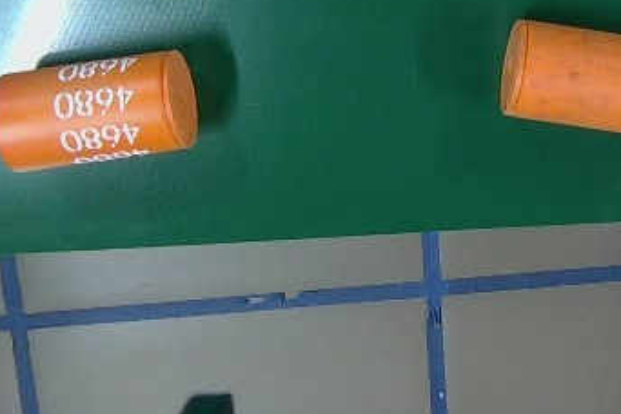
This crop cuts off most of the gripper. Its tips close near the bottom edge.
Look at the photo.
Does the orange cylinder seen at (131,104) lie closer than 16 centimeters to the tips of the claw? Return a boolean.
False
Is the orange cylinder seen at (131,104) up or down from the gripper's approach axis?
Up
